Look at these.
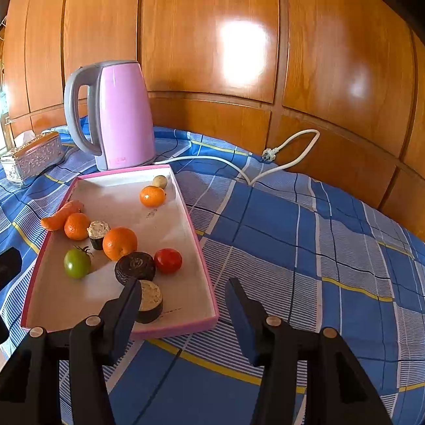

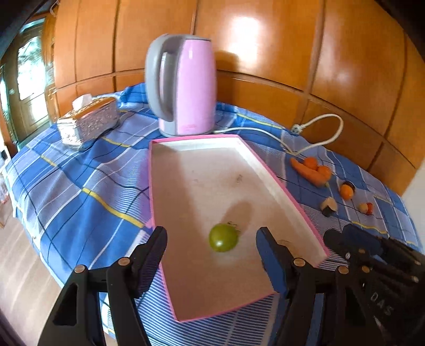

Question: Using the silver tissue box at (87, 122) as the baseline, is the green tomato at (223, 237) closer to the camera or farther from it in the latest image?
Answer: Closer.

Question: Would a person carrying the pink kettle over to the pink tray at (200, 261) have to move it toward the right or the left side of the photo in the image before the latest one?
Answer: Right.

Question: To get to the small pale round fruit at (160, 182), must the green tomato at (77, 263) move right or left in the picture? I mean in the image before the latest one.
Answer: Right.

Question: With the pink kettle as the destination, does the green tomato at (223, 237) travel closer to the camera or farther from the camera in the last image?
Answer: Farther.

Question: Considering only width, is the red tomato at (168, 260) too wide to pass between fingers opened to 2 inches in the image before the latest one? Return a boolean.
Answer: False

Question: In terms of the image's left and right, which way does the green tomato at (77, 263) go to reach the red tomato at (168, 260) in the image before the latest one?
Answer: Right.

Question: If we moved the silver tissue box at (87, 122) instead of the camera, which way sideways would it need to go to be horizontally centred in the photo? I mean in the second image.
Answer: Right.

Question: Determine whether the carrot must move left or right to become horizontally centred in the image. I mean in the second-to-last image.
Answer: Right.

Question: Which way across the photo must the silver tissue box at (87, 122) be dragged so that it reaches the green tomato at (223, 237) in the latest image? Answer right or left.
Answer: Right.

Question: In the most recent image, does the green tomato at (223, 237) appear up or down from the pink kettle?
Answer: Down.

